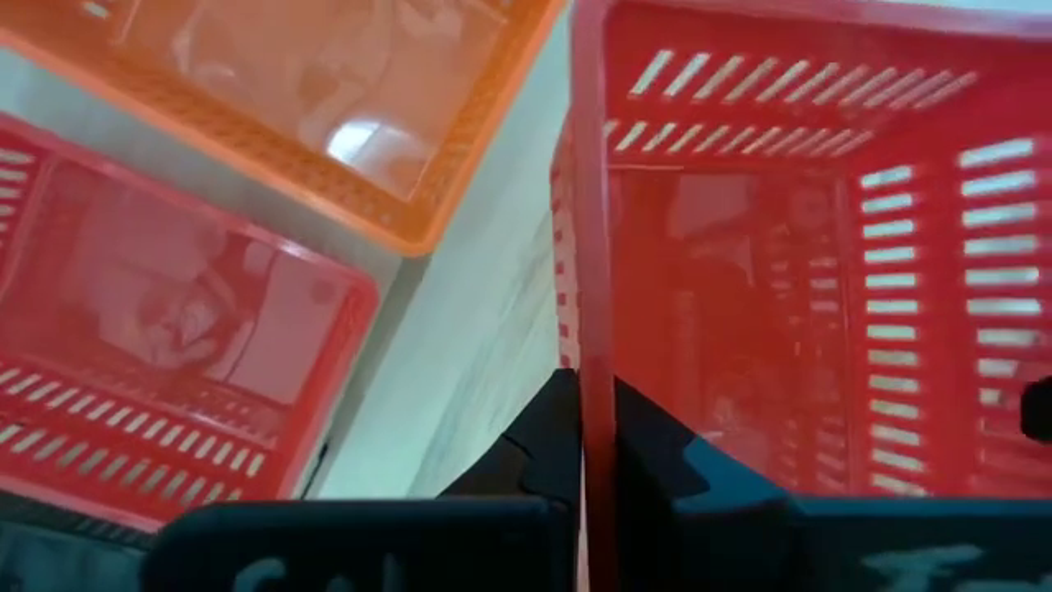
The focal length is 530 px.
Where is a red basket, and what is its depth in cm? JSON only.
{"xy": [184, 326], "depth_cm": 22.7}
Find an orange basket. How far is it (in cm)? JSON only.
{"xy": [346, 99], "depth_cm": 22.2}
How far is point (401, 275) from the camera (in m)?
0.282
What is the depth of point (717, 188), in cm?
18.6
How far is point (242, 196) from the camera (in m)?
0.222
